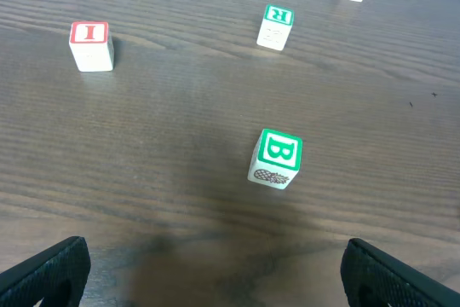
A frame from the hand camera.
[INFO] the number block located at (278,20) ahead of fingertips along the approach axis: 0.237 metres
[INFO] Hand cam up/down from the gripper's centerline for the number block located at (278,20): Up
[INFO] left or right from the fingertips to the number block located at (278,20): Right
